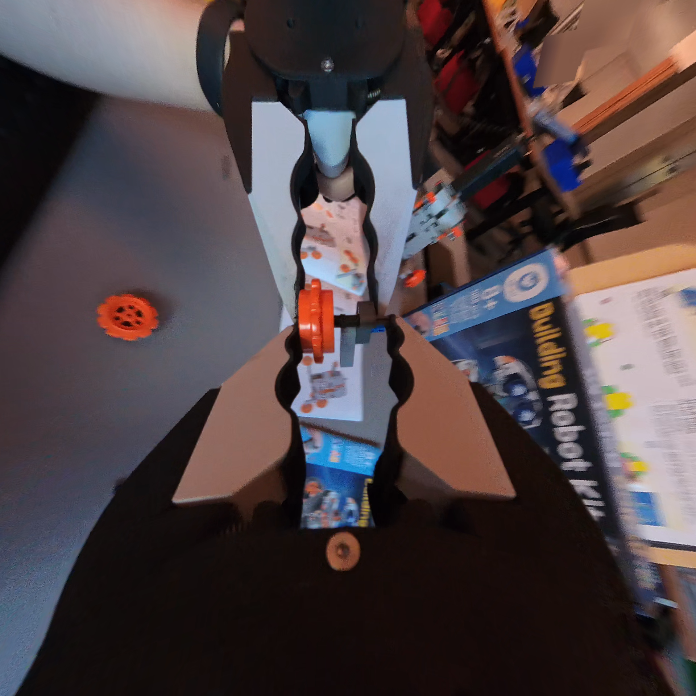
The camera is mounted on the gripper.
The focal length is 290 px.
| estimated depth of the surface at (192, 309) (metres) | 0.285 |
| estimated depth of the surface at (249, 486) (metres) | 0.064 |
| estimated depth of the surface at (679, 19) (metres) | 3.858 |
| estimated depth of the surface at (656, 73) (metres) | 2.292 |
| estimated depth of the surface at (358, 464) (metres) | 0.350 |
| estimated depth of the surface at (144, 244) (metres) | 0.274 |
